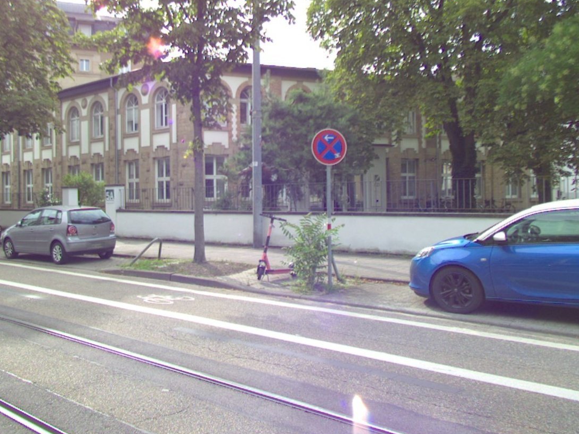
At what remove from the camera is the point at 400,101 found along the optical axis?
21.1m

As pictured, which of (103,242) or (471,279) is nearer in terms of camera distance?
(471,279)

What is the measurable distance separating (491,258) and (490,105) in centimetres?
1545

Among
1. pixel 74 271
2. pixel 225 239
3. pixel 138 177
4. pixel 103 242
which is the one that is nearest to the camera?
pixel 74 271

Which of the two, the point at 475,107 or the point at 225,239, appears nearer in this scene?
the point at 225,239

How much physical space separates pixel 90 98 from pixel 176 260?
20192mm

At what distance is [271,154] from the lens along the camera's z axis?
1956 centimetres

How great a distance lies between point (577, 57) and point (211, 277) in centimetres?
1222

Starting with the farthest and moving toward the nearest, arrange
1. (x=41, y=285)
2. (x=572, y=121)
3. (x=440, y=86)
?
(x=440, y=86) > (x=572, y=121) > (x=41, y=285)

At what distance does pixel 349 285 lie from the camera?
9.49 metres

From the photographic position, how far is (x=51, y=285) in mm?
9469

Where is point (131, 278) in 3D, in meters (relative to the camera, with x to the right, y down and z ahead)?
(-3.22, 1.24, 10.58)

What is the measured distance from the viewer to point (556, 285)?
6846 mm

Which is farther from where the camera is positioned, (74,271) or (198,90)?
(74,271)

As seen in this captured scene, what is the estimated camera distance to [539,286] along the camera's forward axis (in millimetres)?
6982

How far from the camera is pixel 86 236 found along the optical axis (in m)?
12.9

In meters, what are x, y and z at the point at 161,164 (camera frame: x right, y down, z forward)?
(-6.73, -2.68, 27.15)

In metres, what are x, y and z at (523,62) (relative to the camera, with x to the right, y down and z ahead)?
(7.12, -4.65, 17.41)

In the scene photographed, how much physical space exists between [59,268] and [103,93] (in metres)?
18.8

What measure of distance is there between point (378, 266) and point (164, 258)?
5383 millimetres

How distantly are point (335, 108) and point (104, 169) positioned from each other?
14.9 meters

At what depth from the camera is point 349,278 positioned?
33.7 ft

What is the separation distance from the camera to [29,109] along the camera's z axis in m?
18.9
